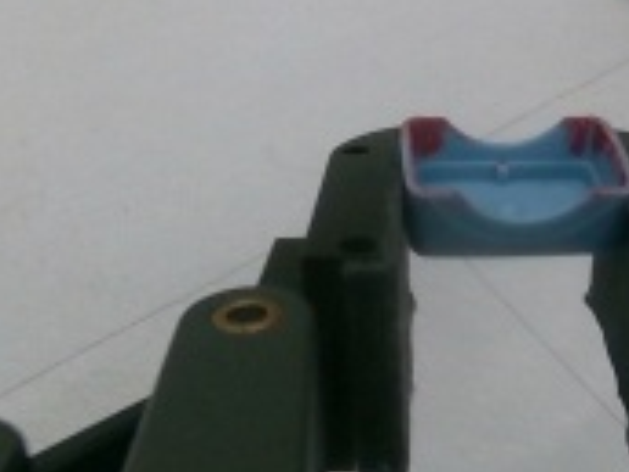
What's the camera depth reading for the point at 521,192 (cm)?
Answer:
8.0
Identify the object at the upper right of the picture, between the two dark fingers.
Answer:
It is a small light-blue plastic piece, hollow like a tray, with curved notches in its sides and dark red corners.
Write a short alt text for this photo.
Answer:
Dark robot gripper holding a small blue plastic piece over a pale surface
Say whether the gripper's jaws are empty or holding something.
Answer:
Holding something
